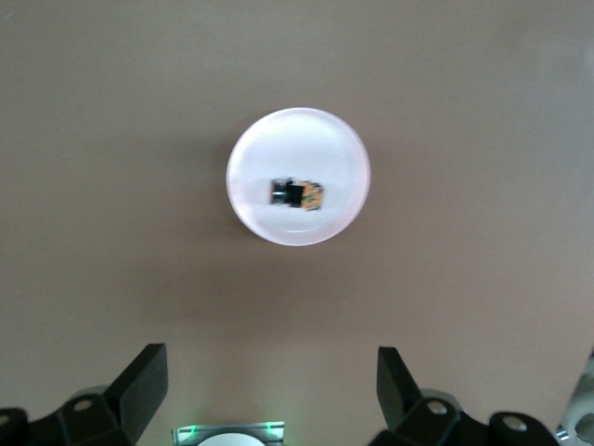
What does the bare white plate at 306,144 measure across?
Approx. 190mm.
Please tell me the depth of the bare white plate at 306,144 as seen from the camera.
Approx. 469mm.
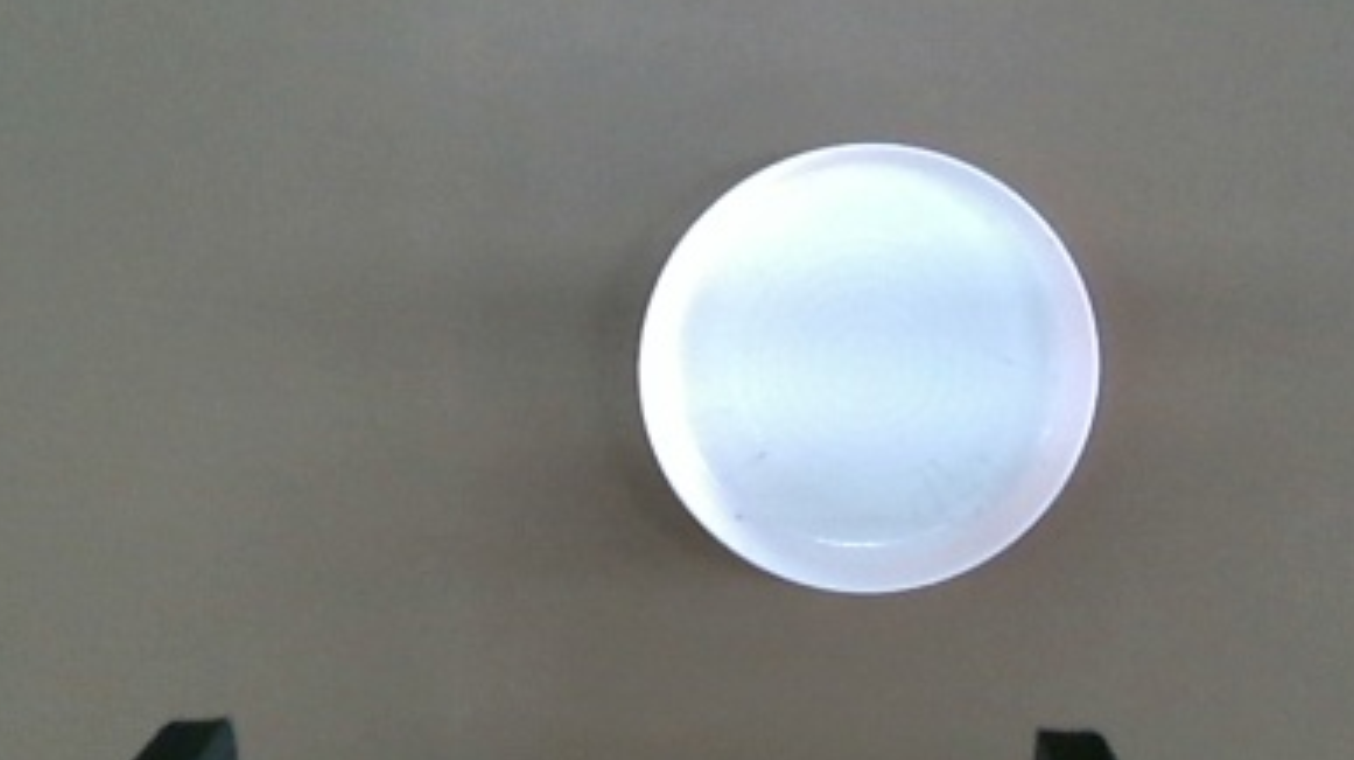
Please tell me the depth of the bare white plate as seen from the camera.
Approx. 558mm.
